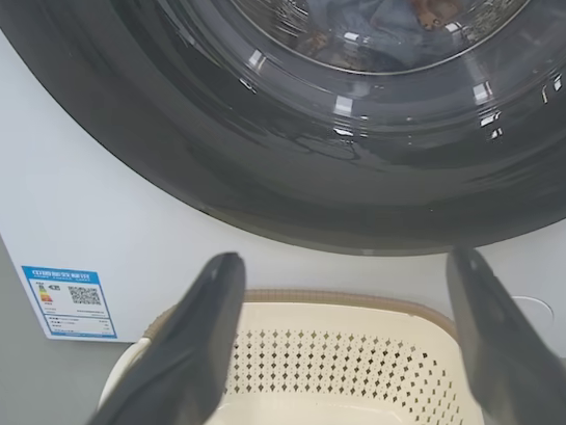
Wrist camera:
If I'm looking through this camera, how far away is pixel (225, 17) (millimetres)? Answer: 336 millimetres
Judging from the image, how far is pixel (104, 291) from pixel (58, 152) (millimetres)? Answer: 135 millimetres
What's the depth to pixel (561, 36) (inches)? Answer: 11.9 inches
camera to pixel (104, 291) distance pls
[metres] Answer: 0.456 metres
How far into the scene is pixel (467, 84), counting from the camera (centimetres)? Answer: 34.6 centimetres
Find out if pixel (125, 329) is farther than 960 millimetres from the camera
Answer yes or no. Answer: no
